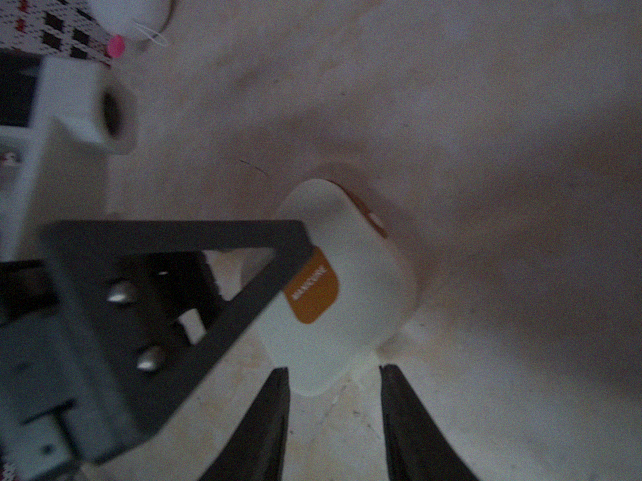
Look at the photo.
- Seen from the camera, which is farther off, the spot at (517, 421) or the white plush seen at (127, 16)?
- The white plush seen at (127, 16) sits farther back.
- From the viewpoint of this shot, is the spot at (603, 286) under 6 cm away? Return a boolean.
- False
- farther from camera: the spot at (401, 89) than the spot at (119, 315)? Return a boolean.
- True
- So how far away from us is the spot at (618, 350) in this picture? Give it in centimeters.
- It's roughly 11.1 cm from the lens.
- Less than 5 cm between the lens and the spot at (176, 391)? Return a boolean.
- False
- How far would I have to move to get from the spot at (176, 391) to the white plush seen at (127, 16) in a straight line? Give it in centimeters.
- Roughly 42.3 cm.
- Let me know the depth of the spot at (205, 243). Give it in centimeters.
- The depth is 9.9 cm.
